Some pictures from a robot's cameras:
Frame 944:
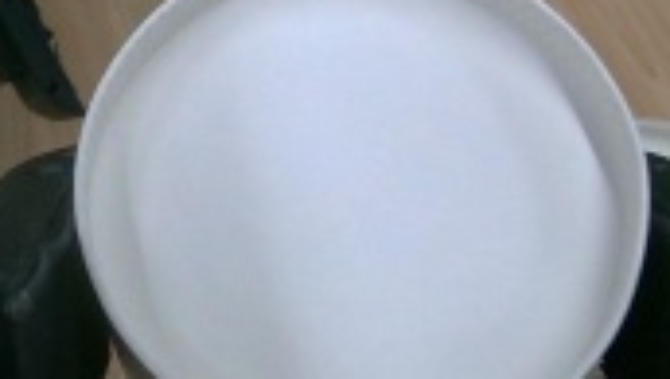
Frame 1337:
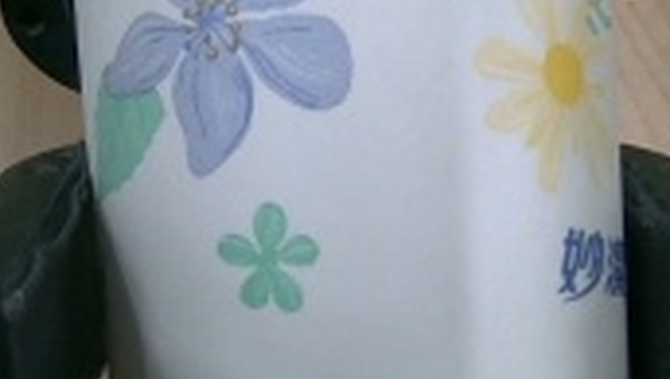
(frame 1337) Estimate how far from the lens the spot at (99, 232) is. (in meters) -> Somewhere near 0.078 m.
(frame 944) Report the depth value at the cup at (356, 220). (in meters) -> 0.083 m from the camera.
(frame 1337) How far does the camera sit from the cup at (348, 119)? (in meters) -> I'd say 0.063 m.
